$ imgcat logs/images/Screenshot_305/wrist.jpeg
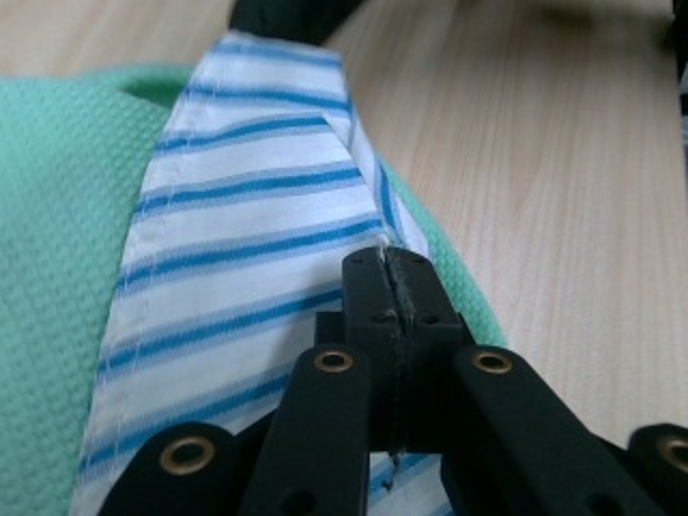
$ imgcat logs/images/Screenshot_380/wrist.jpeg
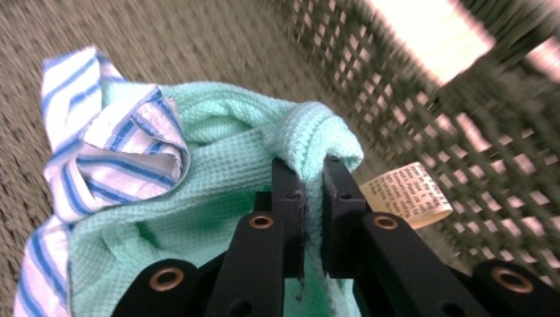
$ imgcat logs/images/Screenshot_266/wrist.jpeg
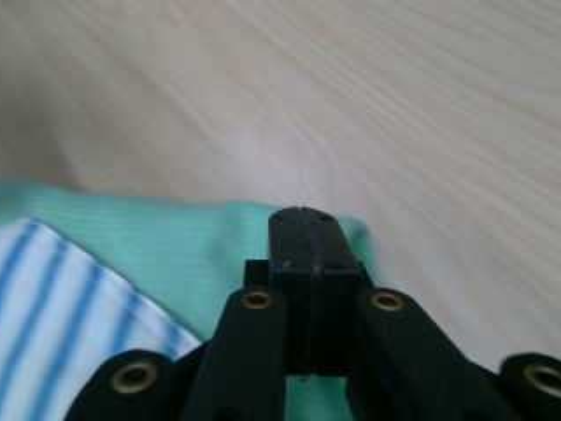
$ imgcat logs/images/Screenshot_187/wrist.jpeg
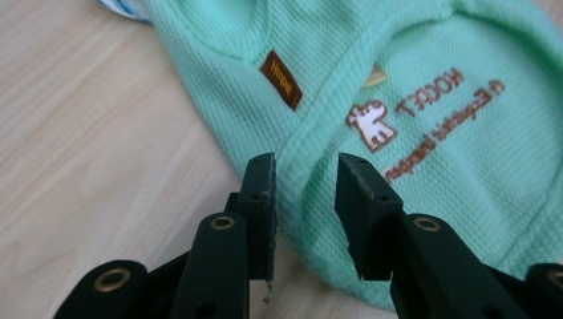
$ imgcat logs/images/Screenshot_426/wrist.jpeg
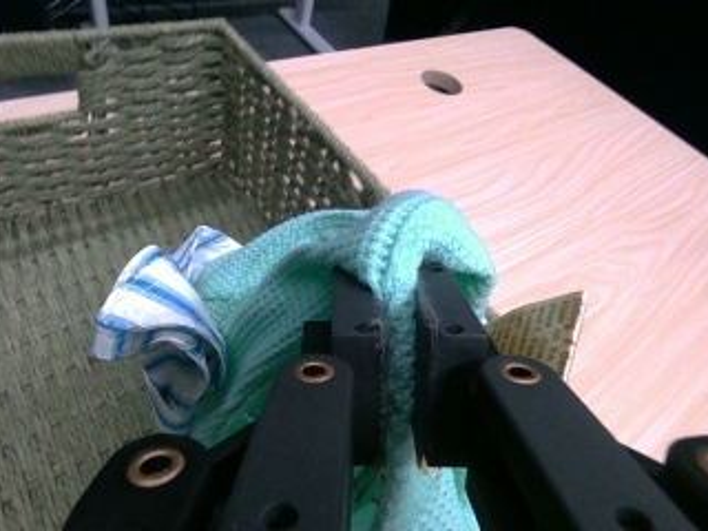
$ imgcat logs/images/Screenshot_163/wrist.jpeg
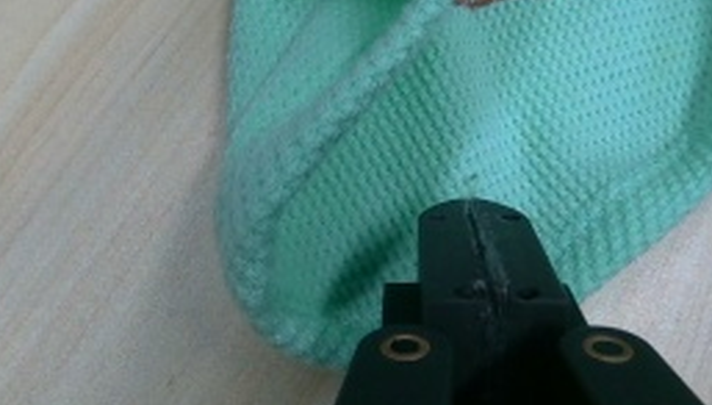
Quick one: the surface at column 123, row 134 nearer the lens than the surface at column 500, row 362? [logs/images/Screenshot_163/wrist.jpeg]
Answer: No.
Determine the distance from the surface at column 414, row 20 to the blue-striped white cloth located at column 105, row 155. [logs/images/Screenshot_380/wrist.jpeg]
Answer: They're about 22.9 centimetres apart.
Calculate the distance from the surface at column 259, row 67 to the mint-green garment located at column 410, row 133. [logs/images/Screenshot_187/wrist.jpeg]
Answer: approx 7.5 centimetres
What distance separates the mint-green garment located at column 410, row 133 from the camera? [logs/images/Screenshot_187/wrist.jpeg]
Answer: 12.5 centimetres or so.
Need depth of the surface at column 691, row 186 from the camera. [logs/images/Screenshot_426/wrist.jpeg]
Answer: Looks like 53.3 centimetres.
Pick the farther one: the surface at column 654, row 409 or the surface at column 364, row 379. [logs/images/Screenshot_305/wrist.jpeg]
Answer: That's the surface at column 654, row 409.
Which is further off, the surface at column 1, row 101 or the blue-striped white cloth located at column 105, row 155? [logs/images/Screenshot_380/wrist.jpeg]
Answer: The surface at column 1, row 101 is further away.
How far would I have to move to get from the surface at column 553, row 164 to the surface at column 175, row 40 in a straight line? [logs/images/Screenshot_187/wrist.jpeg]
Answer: Around 18.0 centimetres.
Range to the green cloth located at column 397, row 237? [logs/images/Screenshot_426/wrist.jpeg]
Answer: I'd say 9.9 centimetres.
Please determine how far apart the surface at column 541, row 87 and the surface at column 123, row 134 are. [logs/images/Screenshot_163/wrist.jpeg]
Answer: roughly 8.0 centimetres
